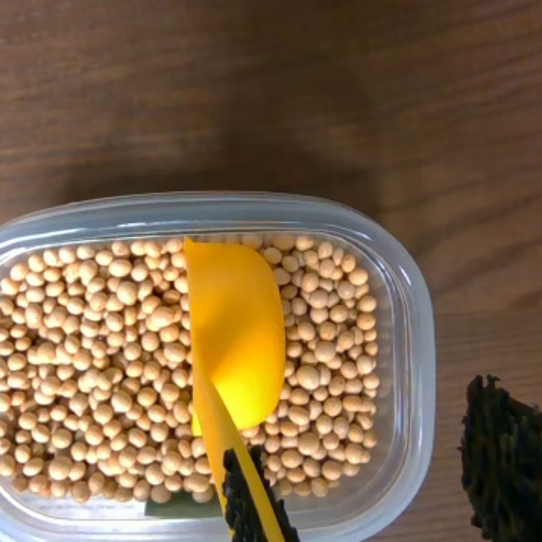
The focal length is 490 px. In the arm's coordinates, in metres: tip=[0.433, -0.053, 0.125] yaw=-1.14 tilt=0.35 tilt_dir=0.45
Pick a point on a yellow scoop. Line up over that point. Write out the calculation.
Yellow scoop: pixel (234, 296)
Spot straight below the gripper: (203, 379)
Gap right in the image ~ 0.009 m
Gap up in the image ~ 0.022 m
Image right, in the arm's axes = (cos(yaw), sin(yaw)) = (cos(-1.14), sin(-1.14)) = (0.418, -0.909)
Image up, in the arm's axes = (-sin(yaw), cos(yaw)) = (0.909, 0.418)
Move = gap right * image right + gap up * image up = 0.009 * (0.418, -0.909) + 0.022 * (0.909, 0.418) = (0.024, 0.001) m
Goal = tip + move = (0.433, -0.053) + (0.024, 0.001) = (0.457, -0.052) m
Length of the move = sqrt(0.024**2 + 0.001**2) = 0.024 m
Lined up already (within 0.02 m)? 0.024 >= 0.02, so no
